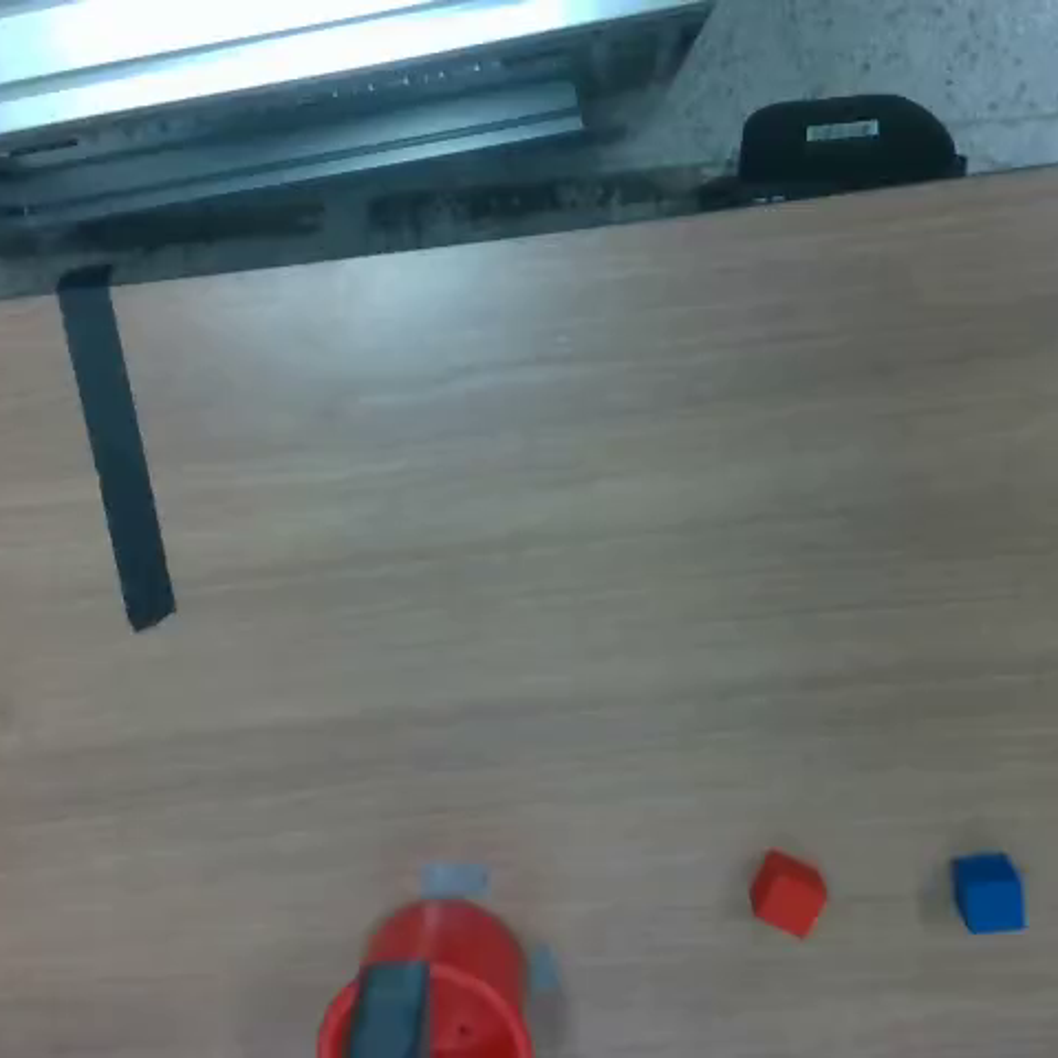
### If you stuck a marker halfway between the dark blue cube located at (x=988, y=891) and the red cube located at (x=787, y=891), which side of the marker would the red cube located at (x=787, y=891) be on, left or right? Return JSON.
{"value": "left"}

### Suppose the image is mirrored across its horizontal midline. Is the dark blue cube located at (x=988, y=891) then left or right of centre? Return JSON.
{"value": "right"}

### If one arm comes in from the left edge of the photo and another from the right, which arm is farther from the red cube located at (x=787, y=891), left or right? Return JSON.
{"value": "left"}

